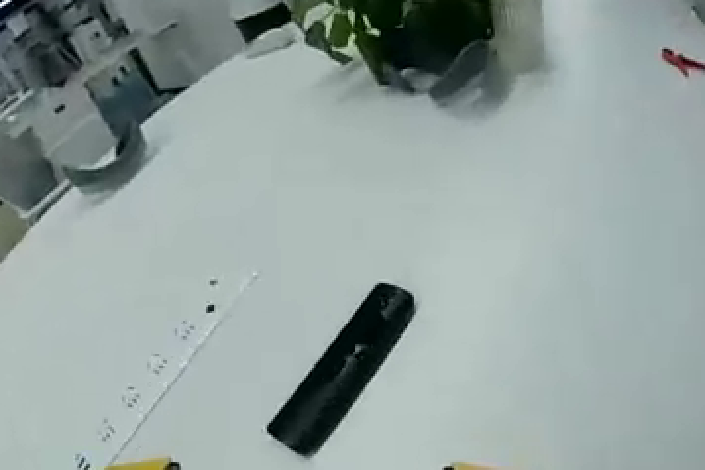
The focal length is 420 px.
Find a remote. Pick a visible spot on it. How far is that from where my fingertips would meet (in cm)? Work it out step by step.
Where the fingertips would meet: pixel (306, 417), depth ≈ 12.4 cm
Remote: pixel (342, 366), depth ≈ 30.6 cm
Ahead = object depth − fingertip depth = 30.6 − 12.4 = 18.2 cm
Right of the fingertips ≈ 2.4 cm
Down from the fingertips ≈ 3.2 cm
Straight-line distance = √(ahead² + right² + down²) = √(18.2² + 2.4² + 3.2²) = 18.6 cm
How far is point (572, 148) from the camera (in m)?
0.40
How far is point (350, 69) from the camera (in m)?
0.69
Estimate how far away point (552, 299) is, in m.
0.29
